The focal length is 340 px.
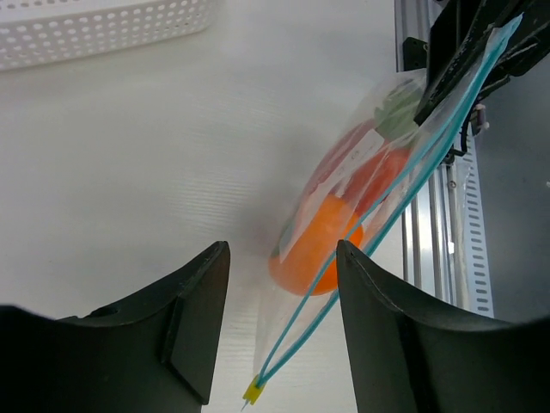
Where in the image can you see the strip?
(389, 221)

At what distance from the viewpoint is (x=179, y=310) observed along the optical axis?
8.0cm

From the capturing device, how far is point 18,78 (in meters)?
0.317

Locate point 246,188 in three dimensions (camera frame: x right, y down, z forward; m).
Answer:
(-0.036, -0.021, 0.364)

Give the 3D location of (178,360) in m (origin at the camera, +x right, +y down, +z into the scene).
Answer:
(-0.024, 0.036, 0.079)

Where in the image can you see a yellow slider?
(251, 393)

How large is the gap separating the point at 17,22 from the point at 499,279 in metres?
0.578

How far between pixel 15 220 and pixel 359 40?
0.468 metres

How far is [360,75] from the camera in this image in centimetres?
46.3

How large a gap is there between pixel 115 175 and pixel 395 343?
0.318 m

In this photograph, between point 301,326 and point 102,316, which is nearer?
point 102,316

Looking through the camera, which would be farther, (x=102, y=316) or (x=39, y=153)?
(x=39, y=153)

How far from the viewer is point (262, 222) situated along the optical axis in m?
0.360

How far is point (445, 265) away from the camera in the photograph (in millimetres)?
422

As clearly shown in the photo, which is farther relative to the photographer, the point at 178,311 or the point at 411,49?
the point at 411,49

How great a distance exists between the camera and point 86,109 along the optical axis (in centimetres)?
33.0

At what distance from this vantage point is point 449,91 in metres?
0.156

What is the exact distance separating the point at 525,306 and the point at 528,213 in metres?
0.139

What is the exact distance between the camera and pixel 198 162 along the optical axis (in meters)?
0.354
